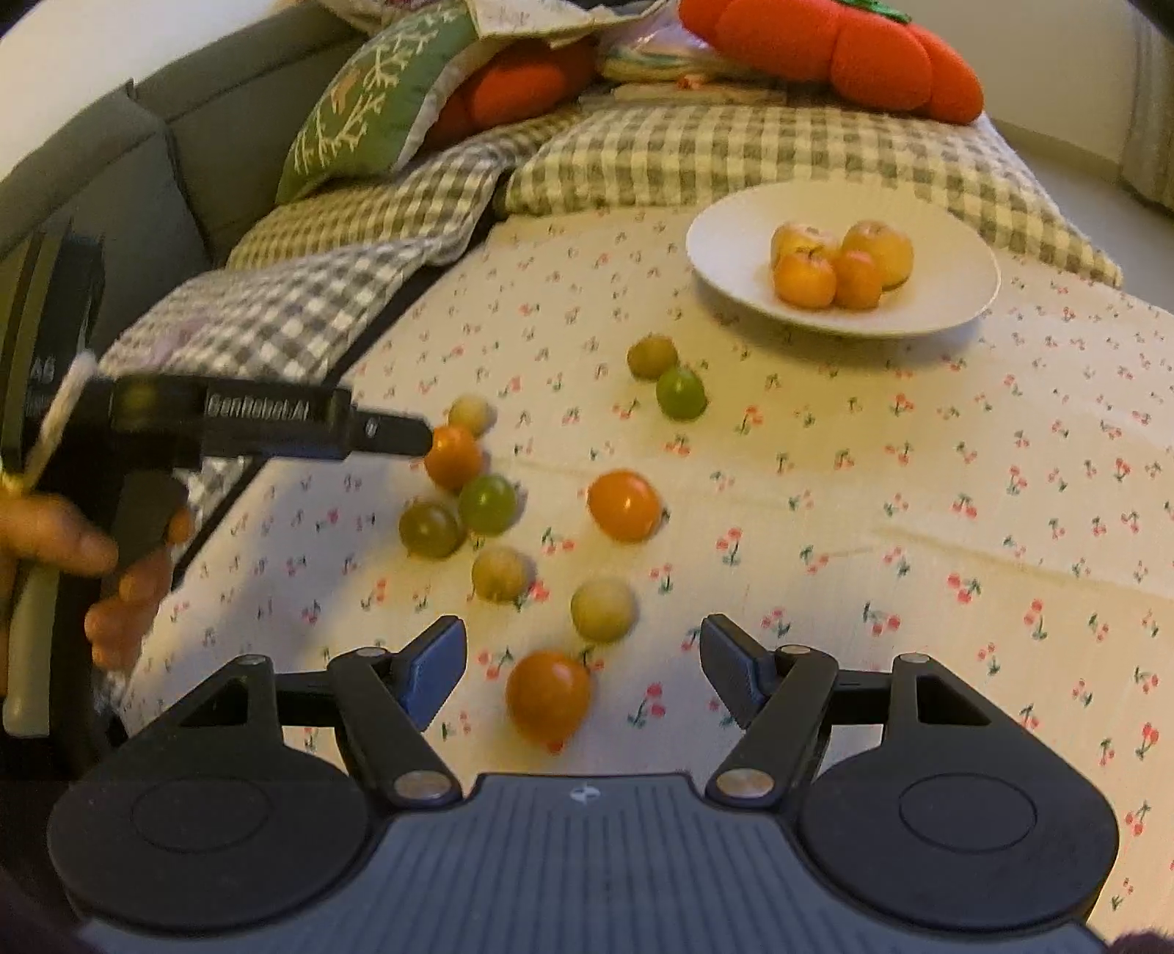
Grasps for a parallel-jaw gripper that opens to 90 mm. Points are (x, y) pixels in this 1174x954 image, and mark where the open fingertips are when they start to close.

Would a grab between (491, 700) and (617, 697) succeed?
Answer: Yes

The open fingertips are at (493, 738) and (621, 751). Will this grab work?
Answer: No

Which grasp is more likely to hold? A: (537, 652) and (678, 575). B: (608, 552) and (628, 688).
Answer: B

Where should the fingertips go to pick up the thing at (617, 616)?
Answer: [[553, 625], [663, 611]]

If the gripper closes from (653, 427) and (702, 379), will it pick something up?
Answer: Yes

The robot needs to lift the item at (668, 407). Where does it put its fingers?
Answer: [[655, 431], [706, 378]]

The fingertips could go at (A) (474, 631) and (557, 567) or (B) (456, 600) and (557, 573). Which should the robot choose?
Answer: B

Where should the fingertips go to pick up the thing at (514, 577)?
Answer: [[462, 612], [545, 553]]

